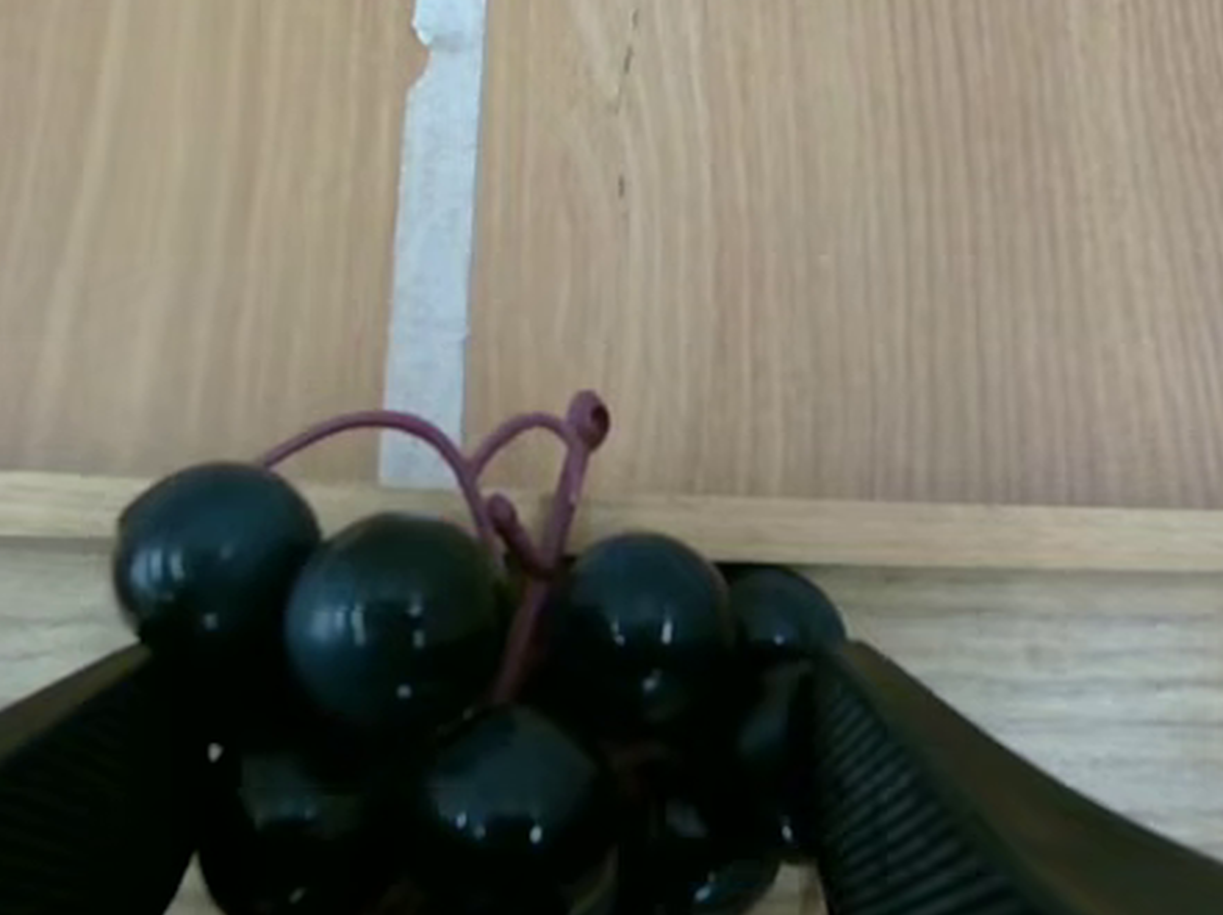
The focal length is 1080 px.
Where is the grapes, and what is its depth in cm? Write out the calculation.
Position in the image: (472, 680)
Endpoints: (297, 692), (491, 563)
Apparent span = √((491 - 297)² + (692 - 563)²) = 233 px
Actual span ≈ 2.1 cm
Depth = focal length × actual span / apparent span = 1080 × 2.1 / 233 = 9.7 cm
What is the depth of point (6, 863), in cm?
8.0
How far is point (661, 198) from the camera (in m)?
0.170
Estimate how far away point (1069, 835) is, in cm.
7.1
